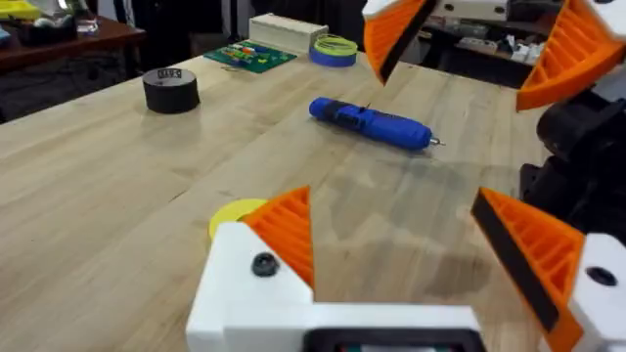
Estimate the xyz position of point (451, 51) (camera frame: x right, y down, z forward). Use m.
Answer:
(0.720, -0.655, 1.816)

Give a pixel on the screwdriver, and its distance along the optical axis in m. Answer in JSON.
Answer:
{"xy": [372, 121], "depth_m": 0.559}

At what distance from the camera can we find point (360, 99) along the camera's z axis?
28.05 inches

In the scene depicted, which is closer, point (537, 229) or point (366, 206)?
point (537, 229)

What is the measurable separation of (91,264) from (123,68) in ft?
9.33

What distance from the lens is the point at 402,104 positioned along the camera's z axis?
0.72 meters

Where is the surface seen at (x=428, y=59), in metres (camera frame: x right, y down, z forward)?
(0.628, -0.638, 1.884)

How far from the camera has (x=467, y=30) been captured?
1.76 m

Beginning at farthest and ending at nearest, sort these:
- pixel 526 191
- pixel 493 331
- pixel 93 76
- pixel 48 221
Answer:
1. pixel 93 76
2. pixel 526 191
3. pixel 48 221
4. pixel 493 331

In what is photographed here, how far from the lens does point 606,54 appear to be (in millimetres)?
198

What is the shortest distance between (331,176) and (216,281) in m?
0.37

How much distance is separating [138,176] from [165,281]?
0.567 ft

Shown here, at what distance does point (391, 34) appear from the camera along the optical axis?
0.885ft

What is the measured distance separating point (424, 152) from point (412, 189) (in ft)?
0.37

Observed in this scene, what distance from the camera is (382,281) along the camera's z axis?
0.35 metres

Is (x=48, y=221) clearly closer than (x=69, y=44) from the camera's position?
Yes

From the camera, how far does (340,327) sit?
0.10m

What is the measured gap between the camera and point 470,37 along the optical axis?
175.6 centimetres
